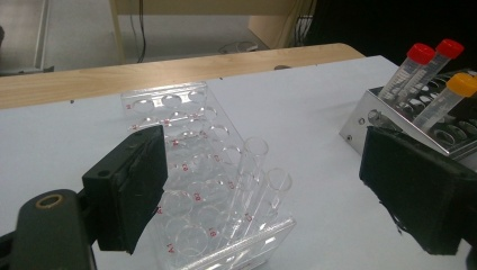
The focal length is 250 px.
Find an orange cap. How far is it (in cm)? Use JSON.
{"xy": [461, 83], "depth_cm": 20.9}
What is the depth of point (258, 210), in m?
0.15
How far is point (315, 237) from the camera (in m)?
0.22
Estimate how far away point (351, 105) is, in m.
0.39
